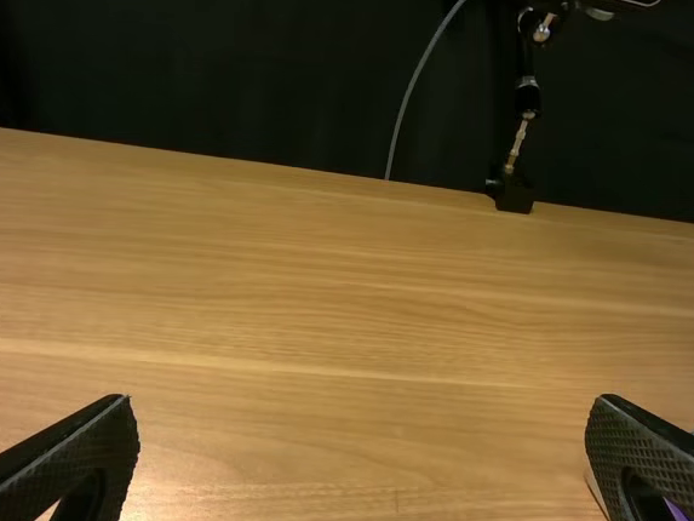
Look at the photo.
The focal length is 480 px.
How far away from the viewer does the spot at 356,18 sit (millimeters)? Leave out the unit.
599

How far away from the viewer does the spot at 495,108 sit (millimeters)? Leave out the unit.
659

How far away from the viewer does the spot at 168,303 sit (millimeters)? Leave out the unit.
347

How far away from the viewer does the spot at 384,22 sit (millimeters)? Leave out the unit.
601

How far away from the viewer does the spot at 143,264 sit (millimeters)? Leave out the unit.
380

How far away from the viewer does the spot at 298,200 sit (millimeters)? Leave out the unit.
527

